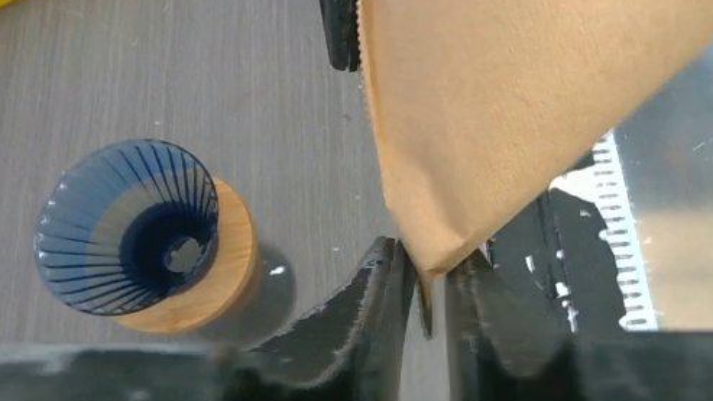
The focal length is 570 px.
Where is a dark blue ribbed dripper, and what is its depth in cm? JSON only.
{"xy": [125, 238], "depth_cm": 33.4}
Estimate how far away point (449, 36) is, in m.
0.111
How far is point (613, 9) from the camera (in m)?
0.105
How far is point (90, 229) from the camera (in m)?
0.314
